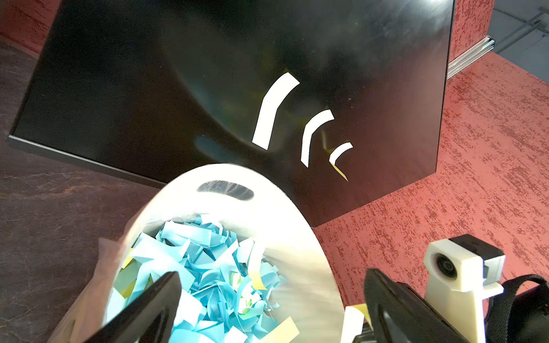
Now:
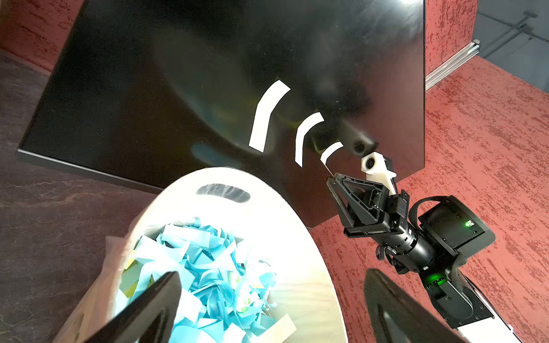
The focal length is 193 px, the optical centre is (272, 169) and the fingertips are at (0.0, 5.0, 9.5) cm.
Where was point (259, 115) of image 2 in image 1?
[265, 110]
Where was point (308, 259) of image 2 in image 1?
[310, 260]
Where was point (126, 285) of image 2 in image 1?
[123, 284]
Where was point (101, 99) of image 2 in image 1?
[99, 86]
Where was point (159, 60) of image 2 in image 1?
[161, 46]
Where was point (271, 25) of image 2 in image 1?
[282, 13]
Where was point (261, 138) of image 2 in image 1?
[266, 134]
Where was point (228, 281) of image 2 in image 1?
[229, 282]
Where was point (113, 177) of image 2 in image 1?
[113, 169]
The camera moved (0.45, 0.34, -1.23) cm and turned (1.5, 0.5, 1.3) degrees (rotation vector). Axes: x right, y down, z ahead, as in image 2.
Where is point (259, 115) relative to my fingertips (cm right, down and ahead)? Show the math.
Same point in image 1: (265, 110)
Lens distortion: small
With the camera's turn undone = (265, 110) rotated by (-1.5, -0.5, -1.3) degrees = (262, 116)
Parallax in x = 262 - 259 = 3 px, too small to triangulate
Depth ≈ 21.2 cm
Right of the camera ≈ -1.4 cm
Down from the camera ≈ -5.6 cm
From the fingertips = (right, down, depth) - fingertips = (-1.4, -5.6, 21.2) - (0.0, 5.0, 9.5) = (-1.4, -10.6, 11.7) cm
If I closed now, would that point be between the fingertips? no
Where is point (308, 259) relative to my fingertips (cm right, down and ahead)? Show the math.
Same point in image 1: (310, 260)
Lens distortion: small
With the camera's turn undone = (310, 260) rotated by (-1.5, -0.5, -1.3) degrees = (311, 265)
Parallax in y = 265 - 259 = 6 px, too small to triangulate
Depth ≈ 29.8 cm
Right of the camera ≈ 5.6 cm
Down from the camera ≈ 13.1 cm
From the fingertips = (right, down, depth) - fingertips = (5.6, 13.1, 29.8) - (0.0, 5.0, 9.5) = (5.6, 8.1, 20.3) cm
If I closed now, would that point be between the fingertips? no
